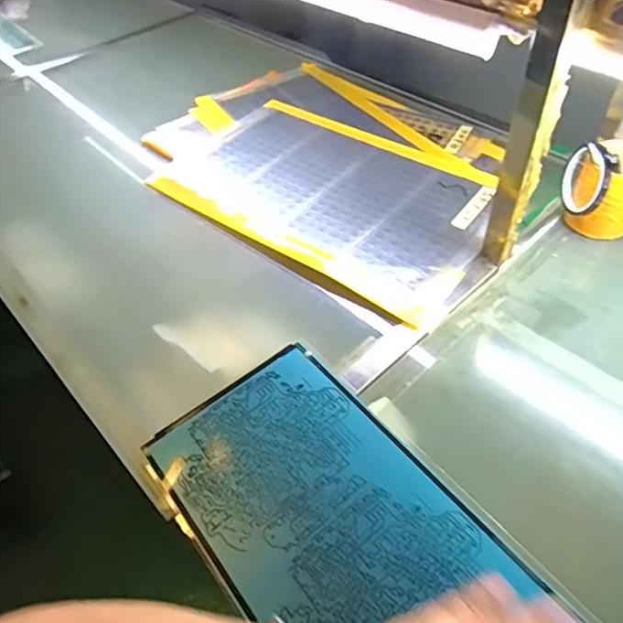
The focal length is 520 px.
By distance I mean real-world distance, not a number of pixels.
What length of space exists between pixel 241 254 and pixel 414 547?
1.393ft

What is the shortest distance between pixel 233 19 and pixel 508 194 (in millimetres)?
976

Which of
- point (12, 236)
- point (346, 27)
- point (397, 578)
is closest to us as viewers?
point (397, 578)

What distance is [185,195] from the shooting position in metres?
0.807

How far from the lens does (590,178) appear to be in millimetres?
653

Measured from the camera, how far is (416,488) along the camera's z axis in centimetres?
49.2

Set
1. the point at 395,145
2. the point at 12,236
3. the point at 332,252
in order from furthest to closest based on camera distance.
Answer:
the point at 395,145 > the point at 12,236 > the point at 332,252

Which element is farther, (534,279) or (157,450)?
(534,279)

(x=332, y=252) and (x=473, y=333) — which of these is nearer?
(x=473, y=333)

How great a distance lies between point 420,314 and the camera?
2.041 ft

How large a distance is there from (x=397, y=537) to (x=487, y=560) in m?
0.077

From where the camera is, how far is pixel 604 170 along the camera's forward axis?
0.622 metres

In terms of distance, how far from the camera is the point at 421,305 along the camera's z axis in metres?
0.625

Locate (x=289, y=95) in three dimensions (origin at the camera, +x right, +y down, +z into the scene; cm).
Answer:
(-4.4, -43.0, 102.7)

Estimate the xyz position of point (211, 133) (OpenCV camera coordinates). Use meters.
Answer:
(-0.177, -0.317, 0.918)

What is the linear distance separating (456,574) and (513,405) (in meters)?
0.186

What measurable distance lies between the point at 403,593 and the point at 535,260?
0.448 m

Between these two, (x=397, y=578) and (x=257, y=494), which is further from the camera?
(x=257, y=494)

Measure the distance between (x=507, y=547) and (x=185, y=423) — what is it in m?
0.328

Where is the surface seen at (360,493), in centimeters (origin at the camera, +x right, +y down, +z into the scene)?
(4.7, 17.1, 49.0)

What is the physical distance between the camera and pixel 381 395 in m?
0.566

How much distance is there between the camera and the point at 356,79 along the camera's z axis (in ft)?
3.331

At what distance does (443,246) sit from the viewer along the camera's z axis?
0.692 metres
